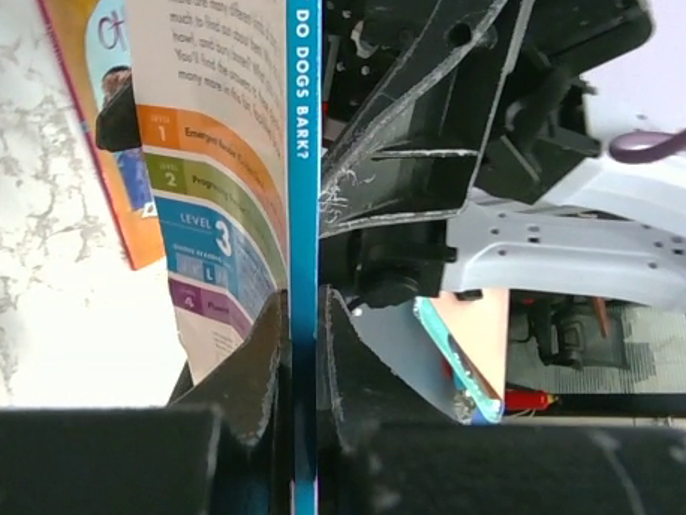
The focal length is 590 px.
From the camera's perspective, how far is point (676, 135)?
35.1cm

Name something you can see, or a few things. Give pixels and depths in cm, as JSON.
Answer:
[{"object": "orange-covered book", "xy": [89, 89], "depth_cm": 35.3}]

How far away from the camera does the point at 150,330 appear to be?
38.6cm

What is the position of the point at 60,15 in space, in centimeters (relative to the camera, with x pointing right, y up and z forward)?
(-17.1, 14.6, 33.7)

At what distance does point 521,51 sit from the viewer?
282 millimetres

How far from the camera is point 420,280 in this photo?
18.62 inches

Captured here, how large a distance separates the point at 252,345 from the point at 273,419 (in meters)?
0.032

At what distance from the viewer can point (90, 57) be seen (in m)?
0.356

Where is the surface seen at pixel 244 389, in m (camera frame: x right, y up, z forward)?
(-0.014, -0.019, 0.083)

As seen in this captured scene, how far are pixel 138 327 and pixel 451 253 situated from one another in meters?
0.236

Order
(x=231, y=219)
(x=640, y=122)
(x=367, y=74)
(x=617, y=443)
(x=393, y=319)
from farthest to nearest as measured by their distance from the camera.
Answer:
(x=393, y=319) > (x=640, y=122) > (x=367, y=74) > (x=231, y=219) > (x=617, y=443)

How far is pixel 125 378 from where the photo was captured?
1.191 feet

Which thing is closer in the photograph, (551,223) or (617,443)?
(617,443)

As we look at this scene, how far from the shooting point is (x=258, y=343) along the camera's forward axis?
0.103 m

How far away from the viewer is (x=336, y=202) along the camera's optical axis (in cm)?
17.2

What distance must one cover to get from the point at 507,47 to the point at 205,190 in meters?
0.110

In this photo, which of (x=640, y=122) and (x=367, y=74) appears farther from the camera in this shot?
(x=640, y=122)

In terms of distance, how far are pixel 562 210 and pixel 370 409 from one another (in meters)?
0.437
